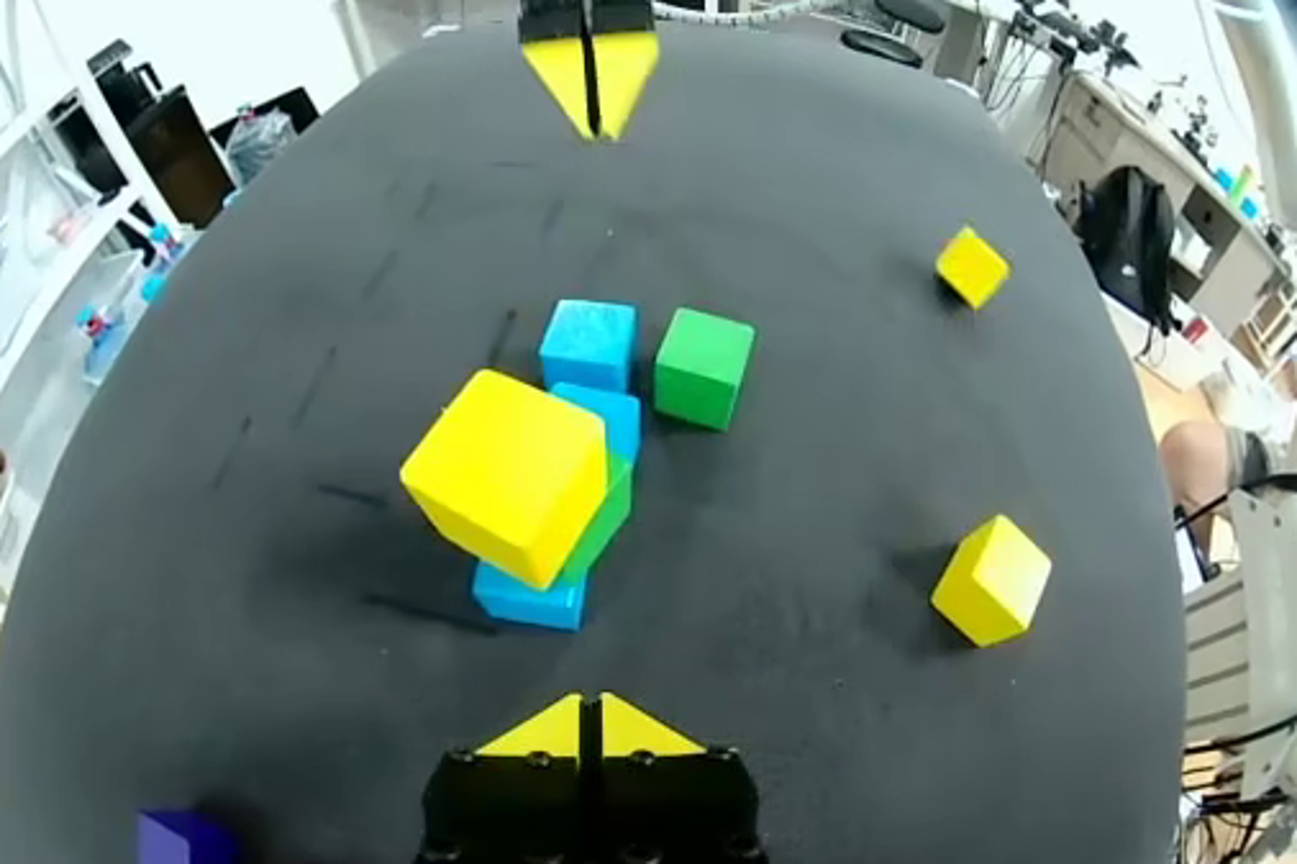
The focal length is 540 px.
If a box is put right beside the green cube near (703,355) on its right-hand side in the picture, is it horizontally closer to the small yellow cube near (970,265) than the green cube near (703,355) is?
=> yes
Imagine arms parked at each side of the frame. Which arm, left or right, would need to stretch less to reach the small yellow cube near (970,265)?
=> right
